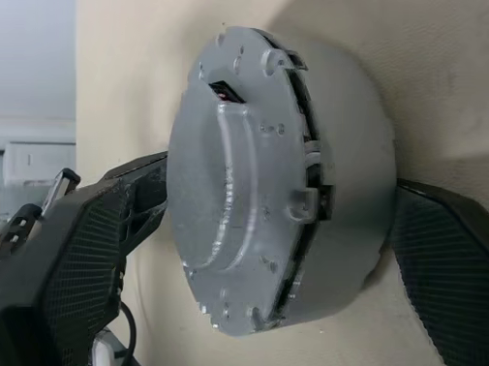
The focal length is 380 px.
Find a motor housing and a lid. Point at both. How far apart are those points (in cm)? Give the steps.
Motor housing: pixel (344, 177), depth ≈ 7.8 cm
Lid: pixel (223, 195), depth ≈ 9.6 cm
Difference across the image ≈ 2.5 cm
Depth difference = 9.6 - 7.8 = 1.8 cm
Total distance = √(difference across the image² + depth difference²) = √(2.5² + 1.8²) = 3.1 cm
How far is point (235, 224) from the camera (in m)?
0.09
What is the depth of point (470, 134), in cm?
8.1
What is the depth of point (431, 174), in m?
0.09
